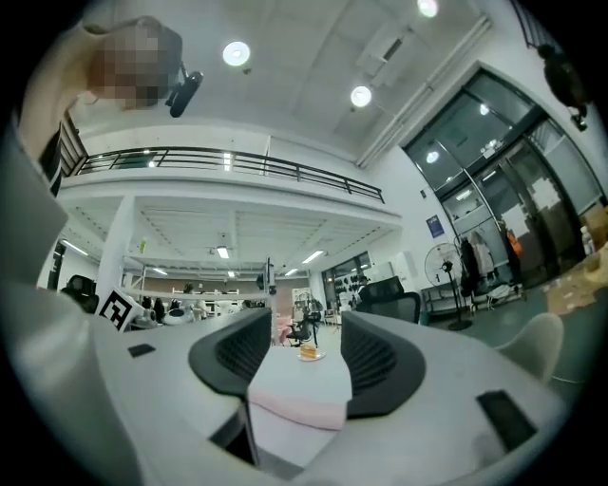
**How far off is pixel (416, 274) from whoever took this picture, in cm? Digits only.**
282.8

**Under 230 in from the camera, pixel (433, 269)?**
Yes

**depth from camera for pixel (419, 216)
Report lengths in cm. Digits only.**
289.1

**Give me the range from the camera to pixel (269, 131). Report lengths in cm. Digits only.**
325.3

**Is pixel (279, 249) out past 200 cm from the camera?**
Yes

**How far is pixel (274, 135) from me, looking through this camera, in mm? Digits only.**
3383

